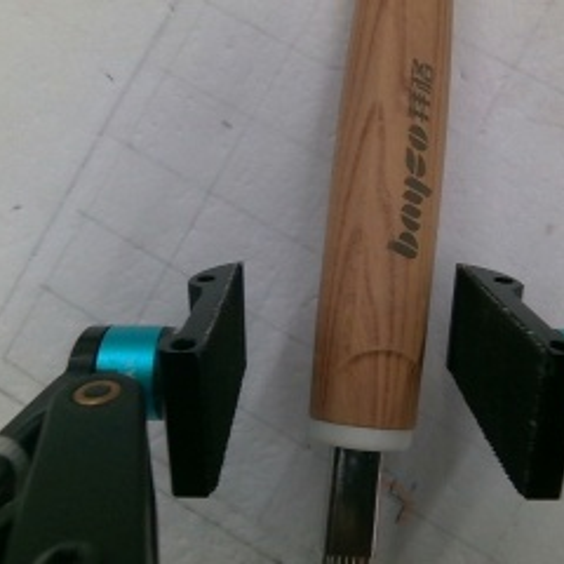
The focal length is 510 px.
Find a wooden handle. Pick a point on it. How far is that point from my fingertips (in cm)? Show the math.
Where the fingertips would meet: at (344, 316), depth ≈ 11.4 cm
Wooden handle: at (393, 121), depth ≈ 9.7 cm
Forward = object depth − fingertip depth = 9.7 − 11.4 = -1.7 cm
Right of the fingertips ≈ 0.8 cm
Down from the fingertips ≈ -3.8 cm
Total distance = √(forward² + right² + down²) = √((-1.7)² + 0.8² + (-3.8)²) = 4.2 cm
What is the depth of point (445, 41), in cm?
10.4
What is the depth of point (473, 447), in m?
0.11
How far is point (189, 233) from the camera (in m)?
0.12
